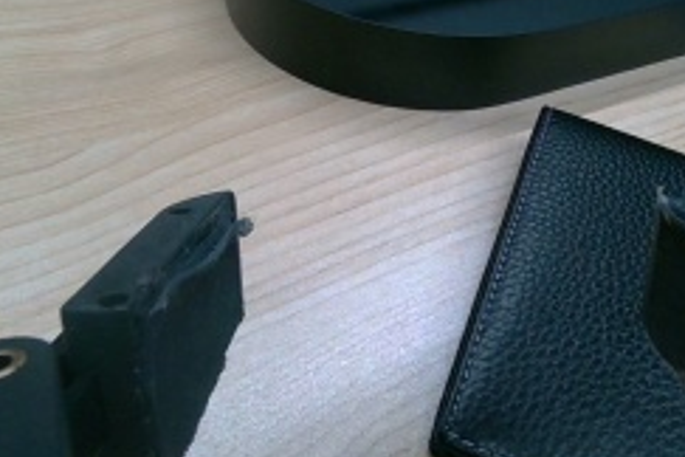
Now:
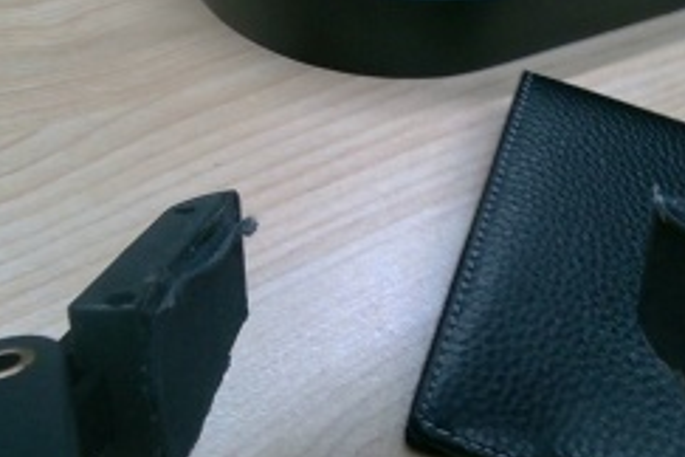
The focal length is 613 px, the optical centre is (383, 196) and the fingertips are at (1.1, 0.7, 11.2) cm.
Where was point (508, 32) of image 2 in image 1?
[528, 69]
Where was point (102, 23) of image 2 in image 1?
[145, 51]
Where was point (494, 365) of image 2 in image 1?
[516, 381]
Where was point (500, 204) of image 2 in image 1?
[521, 230]
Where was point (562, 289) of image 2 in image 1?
[581, 312]
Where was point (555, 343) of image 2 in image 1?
[574, 363]
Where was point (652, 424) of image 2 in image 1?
[667, 443]
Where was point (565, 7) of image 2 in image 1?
[583, 46]
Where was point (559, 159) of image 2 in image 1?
[577, 189]
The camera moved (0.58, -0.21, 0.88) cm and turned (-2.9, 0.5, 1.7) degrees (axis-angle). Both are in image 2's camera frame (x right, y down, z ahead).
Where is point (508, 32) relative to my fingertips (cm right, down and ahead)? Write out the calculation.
Same point in image 1: (528, 69)
Lens distortion: small
Without the rotation = (528, 69) rotated by (2.9, -0.5, -1.7) degrees = (520, 32)
Shift in x = 520 - 508 = 12 px
Pixels from centre = 520 - 383 = 137 px
Depth = (focal length × move right - pixels from centre × move ahead) / shift = (613 × 0.58 - 137 × 0.88) / 12 = (355.54 - 120.56) / 12 = 234.98 / 12 = 19.6 cm
Right of the camera = (x - centre x) × depth / focal length = (508 - 383) × 19.6 / 613 = 4.0 cm
Down from the camera = (y - centre y) × depth / focal length = (32 - 196) × 19.6 / 613 = -5.2 cm
Offset = (right, down, depth) - fingertips = (4.0, -5.2, 19.6) - (1.1, 0.7, 11.2) = (2.9, -5.9, 8.4) cm
Between the fingers? no
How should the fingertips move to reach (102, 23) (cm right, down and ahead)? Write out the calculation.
Same point in image 1: (145, 51)
Lens distortion: small
Without the rotation = (145, 51) rotated by (2.9, -0.5, -1.7) degrees = (131, 25)
Shift in x = 131 - 102 = 29 px
Pixels from centre = 131 - 383 = -252 px
Depth = (focal length × move right - pixels from centre × move ahead) / shift = (613 × 0.58 - (-252) × 0.88) / 29 = (355.54 - (-221.76)) / 29 = 577.3 / 29 = 19.9 cm
Right of the camera = (x - centre x) × depth / focal length = (102 - 383) × 19.9 / 613 = -9.1 cm
Down from the camera = (y - centre y) × depth / focal length = (23 - 196) × 19.9 / 613 = -5.6 cm
Offset = (right, down, depth) - fingertips = (-9.1, -5.6, 19.9) - (1.1, 0.7, 11.2) = (-10.2, -6.3, 8.7) cm
Between the fingers? no
